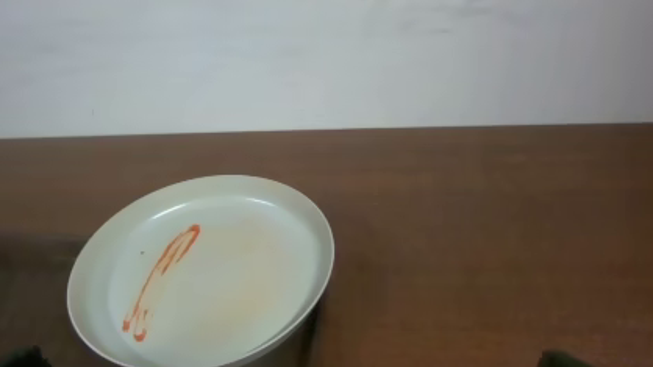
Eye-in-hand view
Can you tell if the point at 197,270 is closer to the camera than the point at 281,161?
yes

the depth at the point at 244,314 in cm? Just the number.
34.5

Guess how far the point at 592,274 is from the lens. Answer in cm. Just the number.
37.1

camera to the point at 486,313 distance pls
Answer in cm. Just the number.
34.2

